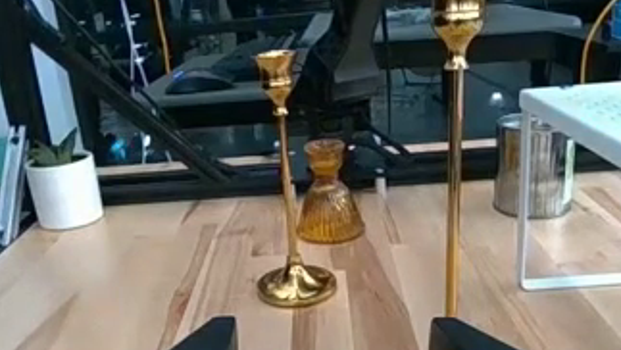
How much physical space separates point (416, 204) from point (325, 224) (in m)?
0.13

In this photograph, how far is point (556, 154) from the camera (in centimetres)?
63.4

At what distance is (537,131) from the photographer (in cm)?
61.9

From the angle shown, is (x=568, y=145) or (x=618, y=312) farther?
(x=568, y=145)

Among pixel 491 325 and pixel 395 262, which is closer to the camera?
pixel 491 325

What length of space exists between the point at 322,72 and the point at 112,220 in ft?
0.97

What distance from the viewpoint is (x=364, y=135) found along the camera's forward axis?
814 mm

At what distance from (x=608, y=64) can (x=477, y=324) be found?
7.599ft

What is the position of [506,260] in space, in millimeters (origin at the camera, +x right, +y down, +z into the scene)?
(172, 76, 554)

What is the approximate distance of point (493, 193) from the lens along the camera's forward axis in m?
0.72

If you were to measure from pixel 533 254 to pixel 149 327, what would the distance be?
338 mm

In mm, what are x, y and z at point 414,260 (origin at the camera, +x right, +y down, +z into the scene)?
(93, 78, 568)

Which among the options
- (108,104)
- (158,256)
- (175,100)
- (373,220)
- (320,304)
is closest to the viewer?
(320,304)

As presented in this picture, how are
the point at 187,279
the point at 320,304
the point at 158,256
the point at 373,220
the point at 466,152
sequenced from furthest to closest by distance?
the point at 466,152
the point at 373,220
the point at 158,256
the point at 187,279
the point at 320,304

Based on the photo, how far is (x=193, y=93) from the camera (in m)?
1.15

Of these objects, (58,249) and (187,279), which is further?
(58,249)

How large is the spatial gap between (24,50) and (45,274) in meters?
0.28

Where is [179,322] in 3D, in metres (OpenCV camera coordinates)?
(-0.104, 0.117, 0.486)

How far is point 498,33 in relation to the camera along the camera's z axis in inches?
45.27

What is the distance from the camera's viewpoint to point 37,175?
699mm

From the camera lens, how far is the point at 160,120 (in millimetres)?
778

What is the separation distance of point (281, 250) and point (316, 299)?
0.11 meters

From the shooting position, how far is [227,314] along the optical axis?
1.624 ft
